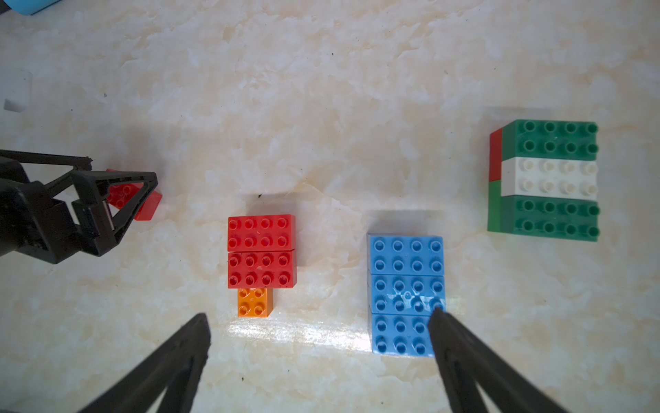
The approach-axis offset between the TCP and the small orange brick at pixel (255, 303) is 10.5 cm.
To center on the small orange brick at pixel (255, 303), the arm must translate left.
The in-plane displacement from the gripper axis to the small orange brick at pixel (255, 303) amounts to 7.1 cm to the left and 10.7 cm down.
